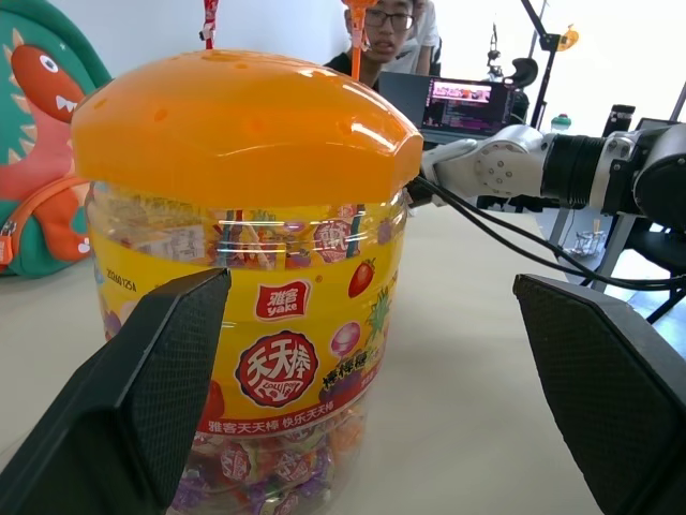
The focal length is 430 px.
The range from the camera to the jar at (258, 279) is 5.7in.
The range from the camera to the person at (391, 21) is 37.8in.
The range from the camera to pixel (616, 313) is 2.8in.
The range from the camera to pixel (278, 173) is 5.2in.
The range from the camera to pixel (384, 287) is 6.9in.
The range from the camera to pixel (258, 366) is 6.2in.
